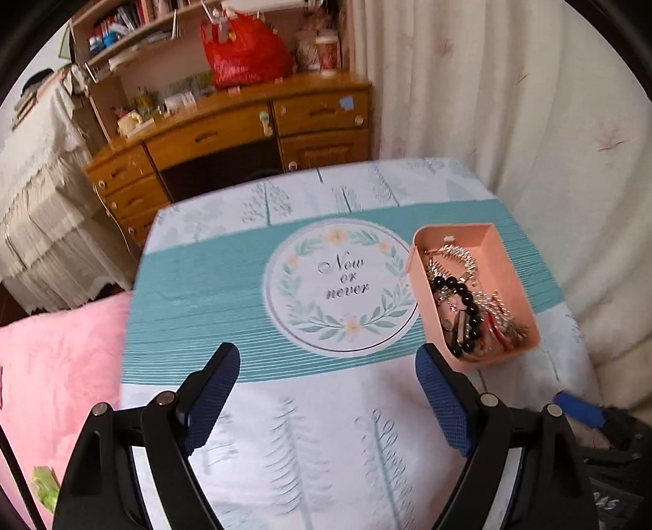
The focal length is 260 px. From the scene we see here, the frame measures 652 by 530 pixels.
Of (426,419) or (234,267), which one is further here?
(234,267)

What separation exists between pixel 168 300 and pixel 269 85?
0.86 meters

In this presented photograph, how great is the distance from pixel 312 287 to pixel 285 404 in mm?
144

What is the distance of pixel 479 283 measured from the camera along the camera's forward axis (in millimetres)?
301

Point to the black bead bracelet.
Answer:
(470,303)

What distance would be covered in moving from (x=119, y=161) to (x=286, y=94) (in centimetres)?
69.5

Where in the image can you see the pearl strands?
(495, 307)

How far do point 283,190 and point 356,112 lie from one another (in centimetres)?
57.9

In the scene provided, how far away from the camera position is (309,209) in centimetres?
40.7

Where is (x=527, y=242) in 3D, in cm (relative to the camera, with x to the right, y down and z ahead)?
(34.6, -4.4, 34.1)

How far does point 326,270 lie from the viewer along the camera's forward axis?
0.33 m

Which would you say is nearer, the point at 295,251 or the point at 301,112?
the point at 295,251

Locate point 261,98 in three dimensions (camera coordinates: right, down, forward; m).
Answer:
(-0.211, -0.558, 0.705)

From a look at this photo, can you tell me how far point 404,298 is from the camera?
11.79 inches

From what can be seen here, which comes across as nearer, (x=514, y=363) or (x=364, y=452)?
(x=364, y=452)

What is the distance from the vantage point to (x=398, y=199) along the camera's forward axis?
0.41 metres

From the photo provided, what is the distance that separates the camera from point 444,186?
16.98 inches

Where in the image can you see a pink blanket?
(52,363)

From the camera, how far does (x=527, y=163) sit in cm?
31.2

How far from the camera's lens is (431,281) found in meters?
0.31

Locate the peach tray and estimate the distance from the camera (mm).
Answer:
(490,266), 310 mm

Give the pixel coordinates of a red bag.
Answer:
(243, 51)

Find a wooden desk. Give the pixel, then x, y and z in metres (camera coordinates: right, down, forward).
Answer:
(226, 134), at (-0.349, -0.468, 0.780)
